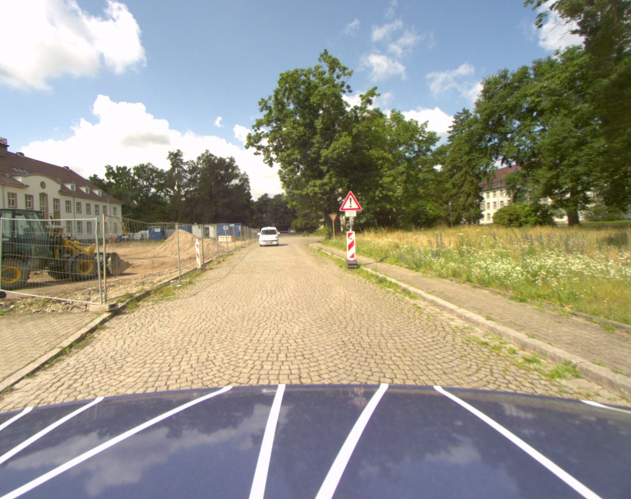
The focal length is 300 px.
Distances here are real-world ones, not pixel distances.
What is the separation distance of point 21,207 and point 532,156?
3159 inches

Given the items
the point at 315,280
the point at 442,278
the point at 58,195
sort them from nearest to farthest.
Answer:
the point at 442,278 < the point at 315,280 < the point at 58,195

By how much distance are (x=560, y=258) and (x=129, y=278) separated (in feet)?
52.2

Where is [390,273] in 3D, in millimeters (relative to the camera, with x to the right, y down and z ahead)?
(2568, 838, 11233)

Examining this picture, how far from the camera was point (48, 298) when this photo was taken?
25.2 feet

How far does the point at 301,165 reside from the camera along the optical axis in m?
30.9

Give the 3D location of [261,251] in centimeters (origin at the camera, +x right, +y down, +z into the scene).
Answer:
(-432, 11, 2284)

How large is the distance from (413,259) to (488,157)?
164 ft

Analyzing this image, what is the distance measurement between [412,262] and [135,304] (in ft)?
26.4

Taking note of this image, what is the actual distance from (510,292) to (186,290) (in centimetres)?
825

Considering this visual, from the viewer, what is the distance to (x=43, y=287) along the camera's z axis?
31.6 feet

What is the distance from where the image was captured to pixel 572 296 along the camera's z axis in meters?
5.77

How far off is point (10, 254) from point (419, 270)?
1266 centimetres

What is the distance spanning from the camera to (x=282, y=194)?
98.7 feet

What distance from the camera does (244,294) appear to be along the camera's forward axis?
26.4 ft

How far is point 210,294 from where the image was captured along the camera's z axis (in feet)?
27.0

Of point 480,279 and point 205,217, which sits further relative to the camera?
point 205,217

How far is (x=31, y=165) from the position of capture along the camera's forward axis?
158 ft

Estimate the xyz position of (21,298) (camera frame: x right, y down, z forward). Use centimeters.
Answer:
(-827, 139, 770)

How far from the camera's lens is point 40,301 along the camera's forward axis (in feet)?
23.9

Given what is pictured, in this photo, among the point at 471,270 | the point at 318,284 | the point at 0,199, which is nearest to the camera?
the point at 471,270

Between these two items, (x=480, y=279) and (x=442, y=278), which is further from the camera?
(x=442, y=278)
